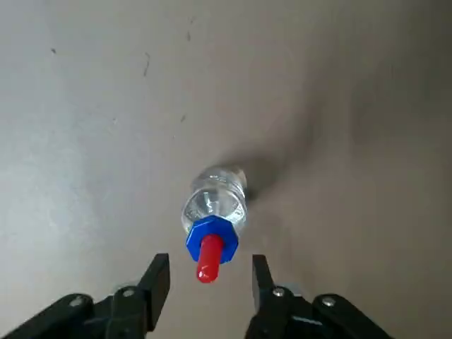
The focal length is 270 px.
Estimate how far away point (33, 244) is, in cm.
30.1
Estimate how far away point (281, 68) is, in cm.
25.5
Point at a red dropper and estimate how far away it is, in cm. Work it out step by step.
Pixel: (209, 260)
Opposite edges: (205, 283), (213, 235)
Span in the image = √((213 - 205)² + (283 - 235)²) = 49 px
Physical span ≈ 3.2 cm
Depth = focal length · physical span / span in the image = 270 · 3.2 / 49 = 17.6 cm
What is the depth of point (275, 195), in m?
0.289
